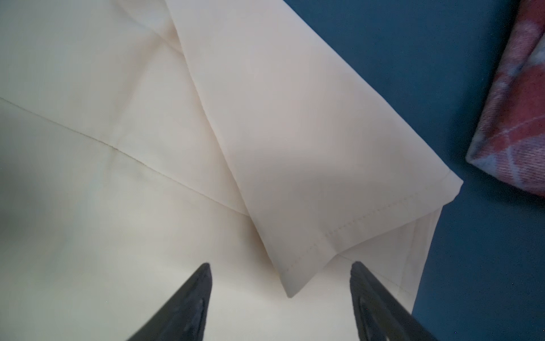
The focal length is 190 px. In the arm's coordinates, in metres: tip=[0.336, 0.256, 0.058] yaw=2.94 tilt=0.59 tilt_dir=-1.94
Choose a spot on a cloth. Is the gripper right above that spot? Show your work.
Cloth: pixel (506, 151)
Spot straight below the gripper: (271, 253)
Error right in the picture ~ 0.187 m
Error up in the picture ~ 0.067 m
Picture right, in the arm's axes = (cos(yaw), sin(yaw)) = (cos(2.94), sin(2.94)) = (-0.980, 0.200)
Picture up, in the arm's axes = (-sin(yaw), cos(yaw)) = (-0.200, -0.980)
Move = error right * picture right + error up * picture up = 0.187 * (-0.980, 0.200) + 0.067 * (-0.200, -0.980) = (-0.197, -0.028) m
Goal = tip + move = (0.336, 0.256) + (-0.197, -0.028) = (0.139, 0.228) m
Length of the move = sqrt((-0.197)**2 + (-0.028)**2) = 0.199 m
Lined up (within 0.02 m)? 0.199 >= 0.02, so no
